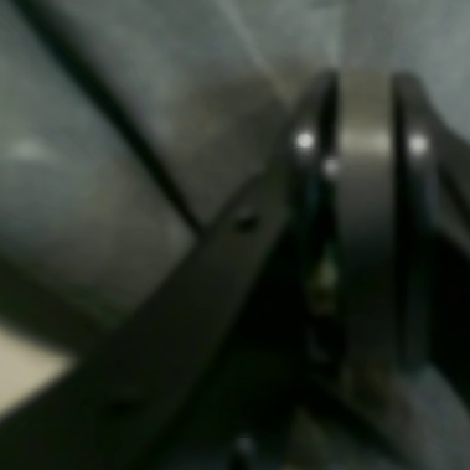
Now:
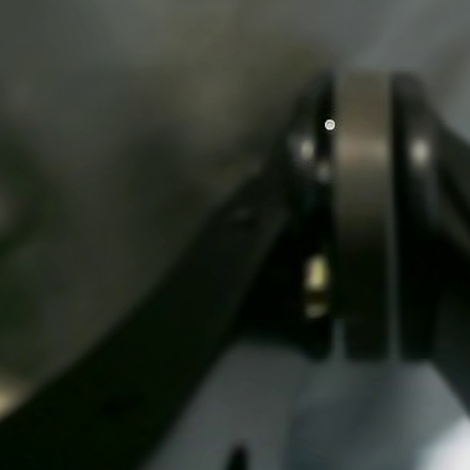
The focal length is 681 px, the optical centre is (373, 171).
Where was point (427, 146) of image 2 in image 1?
on the gripper
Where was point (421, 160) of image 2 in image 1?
on the gripper
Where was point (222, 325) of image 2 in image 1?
on the gripper
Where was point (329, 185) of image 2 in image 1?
on the gripper
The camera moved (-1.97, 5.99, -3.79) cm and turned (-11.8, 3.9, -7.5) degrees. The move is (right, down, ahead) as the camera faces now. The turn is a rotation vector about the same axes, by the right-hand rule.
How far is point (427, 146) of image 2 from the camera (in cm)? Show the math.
Same point in image 1: it moves with the camera, so can't triangulate
Estimated depth ≈ 9.3 cm
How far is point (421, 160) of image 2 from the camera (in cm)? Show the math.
Same point in image 1: it moves with the camera, so can't triangulate
Estimated depth ≈ 9.2 cm
